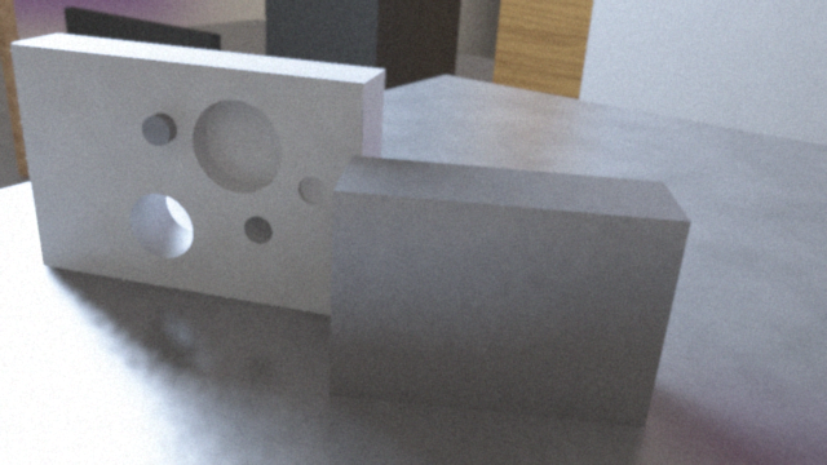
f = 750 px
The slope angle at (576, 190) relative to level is 0 deg.
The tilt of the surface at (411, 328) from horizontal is 90 deg.
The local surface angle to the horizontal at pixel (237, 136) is 90 deg.
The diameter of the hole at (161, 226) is 4 cm.
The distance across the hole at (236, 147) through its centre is 5 cm.
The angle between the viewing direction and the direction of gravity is 67 deg.
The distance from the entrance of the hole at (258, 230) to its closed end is 2 cm.
